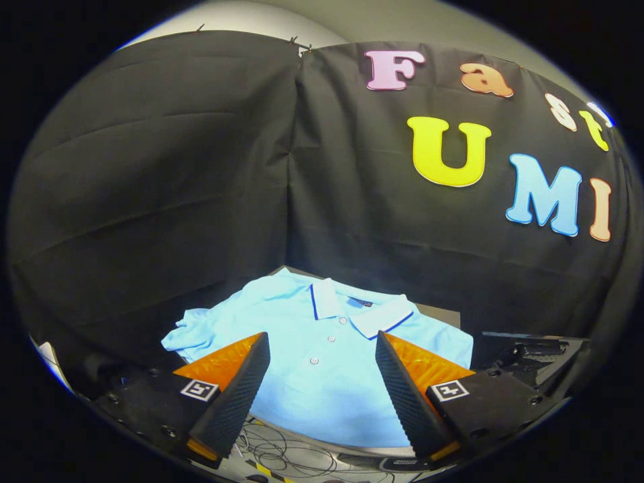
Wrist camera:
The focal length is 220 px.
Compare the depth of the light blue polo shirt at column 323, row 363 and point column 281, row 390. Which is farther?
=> The light blue polo shirt at column 323, row 363
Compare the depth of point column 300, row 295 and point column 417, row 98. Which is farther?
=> Point column 417, row 98
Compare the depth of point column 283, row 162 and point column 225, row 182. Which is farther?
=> Point column 283, row 162
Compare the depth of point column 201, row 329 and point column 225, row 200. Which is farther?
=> Point column 225, row 200
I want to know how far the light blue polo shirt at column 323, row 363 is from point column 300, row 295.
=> 15.2 cm
